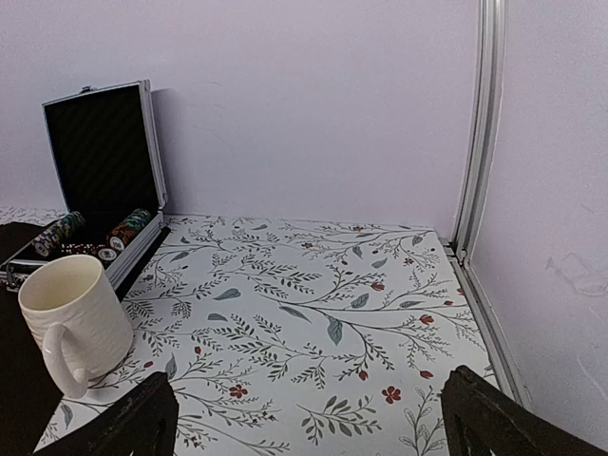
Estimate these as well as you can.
Out of pixel (408, 440) and pixel (247, 275), which one is the farther away?
Pixel (247, 275).
How far does pixel (247, 275) sit from pixel (204, 263), in centimeters?
~6.6 centimeters.
How far apart, point to point, are pixel (335, 131) and pixel (248, 100), in centimeters?
~13.7 centimeters.
Please report the distance between the lens and pixel (204, 263). Report lengths in centimeters.
~41.2 centimeters.
Work out how far pixel (248, 100) is from the camera's viewpoint. Report lengths in centimeters.
~44.7 centimeters.
Tell me the distance from the viewpoint to pixel (126, 206). Report lengths in centimeters.
~48.7 centimeters.
What's the depth of pixel (196, 88) in this frame, in centimeters?
~44.4 centimeters.
